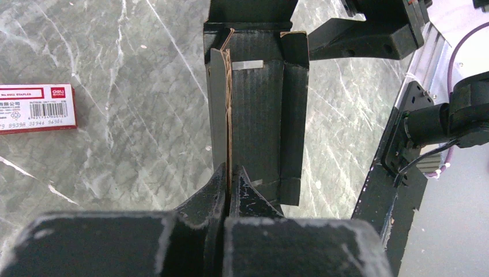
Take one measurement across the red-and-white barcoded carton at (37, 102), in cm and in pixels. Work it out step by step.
Physical size ≈ 3.9 cm
Opposite edges: (37, 85), (38, 130)
Size in pixels = √((38 - 37)² + (130 - 85)²) = 45 px
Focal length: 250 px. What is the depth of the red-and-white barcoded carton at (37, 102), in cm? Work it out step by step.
Depth = focal length · physical size / size in pixels = 250 · 3.9 / 45 = 21.7 cm
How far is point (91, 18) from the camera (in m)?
0.25
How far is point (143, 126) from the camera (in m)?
0.26
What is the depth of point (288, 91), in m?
0.22
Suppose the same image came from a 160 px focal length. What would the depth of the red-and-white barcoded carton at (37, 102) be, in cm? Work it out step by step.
Depth = focal length · physical size / size in pixels = 160 · 3.9 / 45 = 13.9 cm
